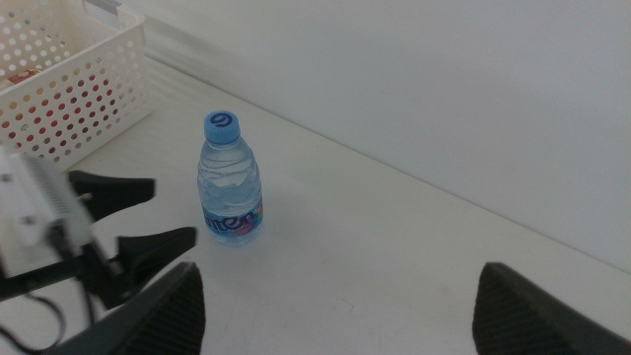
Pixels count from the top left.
Is the bottle more than 3.3 cm wide, edge to edge? (yes/no)
Answer: Yes
What depth would a depth sensor at the camera report for the bottle?
Answer: 43.7 cm
What's the distance between the dustbin at pixel x=69, y=84 and the bottle at pixel x=229, y=184?
Answer: 24.1 cm
